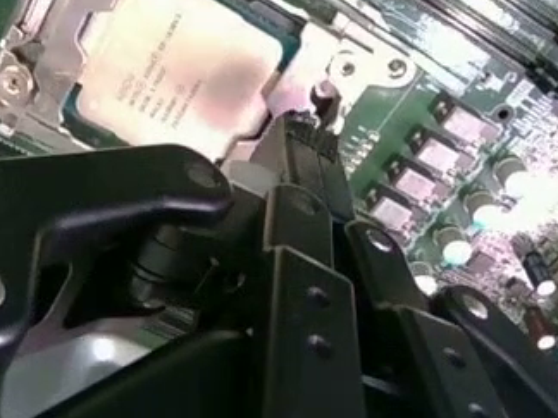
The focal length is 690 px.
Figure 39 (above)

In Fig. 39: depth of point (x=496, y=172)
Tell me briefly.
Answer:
Point (x=496, y=172) has a depth from the camera of 0.188 m.
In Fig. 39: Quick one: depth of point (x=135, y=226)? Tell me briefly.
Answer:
Point (x=135, y=226) lies at roughly 0.103 m from the camera.
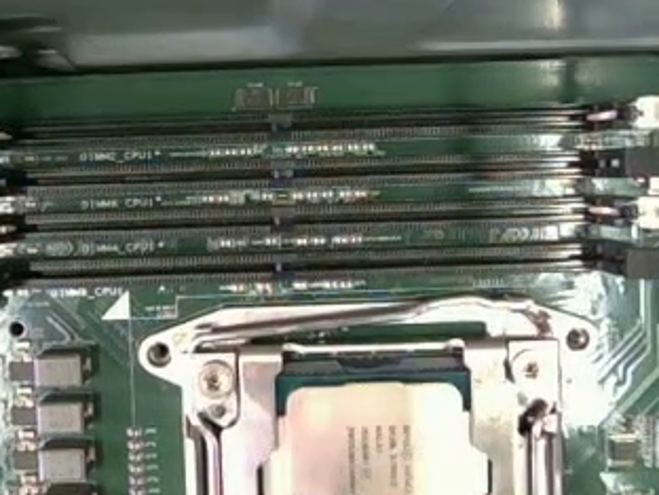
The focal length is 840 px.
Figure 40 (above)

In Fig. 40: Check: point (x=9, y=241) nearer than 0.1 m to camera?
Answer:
no
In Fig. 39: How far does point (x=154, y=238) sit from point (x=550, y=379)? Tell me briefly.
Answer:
Measured in 3D, the distance from point (x=550, y=379) to point (x=154, y=238) is 0.067 m.
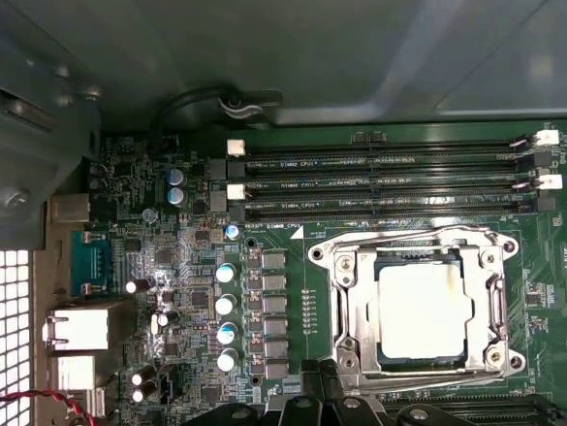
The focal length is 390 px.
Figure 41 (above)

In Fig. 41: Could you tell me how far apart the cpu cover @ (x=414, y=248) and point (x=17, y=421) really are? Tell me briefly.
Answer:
A straight line from the cpu cover @ (x=414, y=248) to point (x=17, y=421) would be 0.178 m long.
